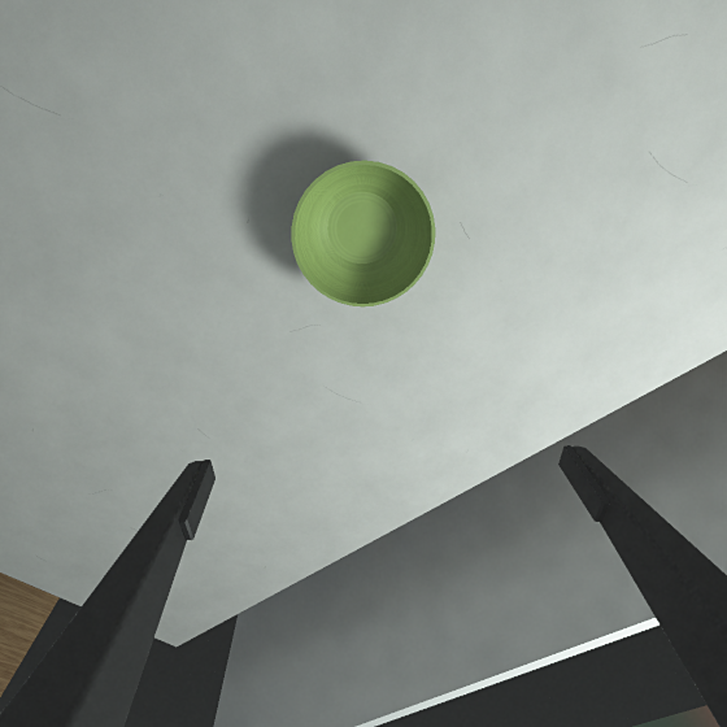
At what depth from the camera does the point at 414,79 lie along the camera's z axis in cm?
32.6

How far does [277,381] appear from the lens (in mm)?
473

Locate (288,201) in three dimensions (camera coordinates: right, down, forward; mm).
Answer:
(-68, -147, 371)

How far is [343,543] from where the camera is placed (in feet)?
2.087

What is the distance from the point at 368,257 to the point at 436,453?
283 mm

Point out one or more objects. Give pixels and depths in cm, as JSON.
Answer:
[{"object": "bowl", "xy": [362, 234], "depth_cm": 38.5}]

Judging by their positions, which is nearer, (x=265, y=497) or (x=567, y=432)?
(x=567, y=432)

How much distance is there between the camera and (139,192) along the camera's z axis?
36.3 centimetres

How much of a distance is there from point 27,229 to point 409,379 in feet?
1.326

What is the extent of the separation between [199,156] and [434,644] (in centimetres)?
69.0

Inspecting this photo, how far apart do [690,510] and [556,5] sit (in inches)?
21.98

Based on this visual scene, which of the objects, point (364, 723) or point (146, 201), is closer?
point (146, 201)

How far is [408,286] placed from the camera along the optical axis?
0.372 meters

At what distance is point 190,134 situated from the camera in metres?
0.341

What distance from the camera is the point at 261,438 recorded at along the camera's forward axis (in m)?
0.518

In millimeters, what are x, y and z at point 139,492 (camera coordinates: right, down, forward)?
(-309, 178, 562)

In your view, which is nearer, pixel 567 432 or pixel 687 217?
pixel 687 217

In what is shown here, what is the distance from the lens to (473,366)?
1.548ft
